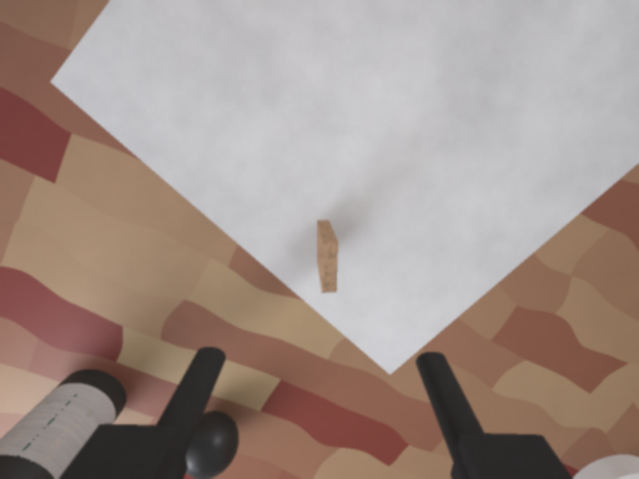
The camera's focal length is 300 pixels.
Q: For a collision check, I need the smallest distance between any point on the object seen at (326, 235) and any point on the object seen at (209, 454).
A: 5.5 inches
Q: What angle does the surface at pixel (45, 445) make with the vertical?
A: 0 deg
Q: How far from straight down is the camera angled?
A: 16 deg
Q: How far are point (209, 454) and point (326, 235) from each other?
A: 6.9 inches
